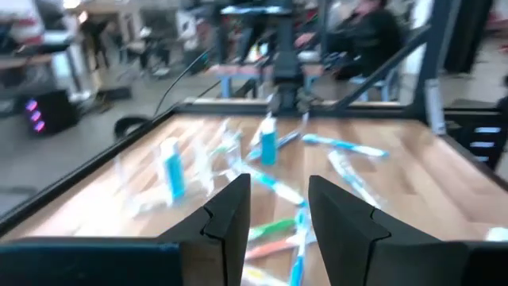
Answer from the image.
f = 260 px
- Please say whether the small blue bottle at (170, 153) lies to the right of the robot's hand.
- no
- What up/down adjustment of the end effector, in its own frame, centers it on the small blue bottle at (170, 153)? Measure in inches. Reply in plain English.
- It's 3.5 in down in the gripper's frame.
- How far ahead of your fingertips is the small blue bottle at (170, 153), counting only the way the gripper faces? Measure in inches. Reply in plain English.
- The small blue bottle at (170, 153): 10.4 in.
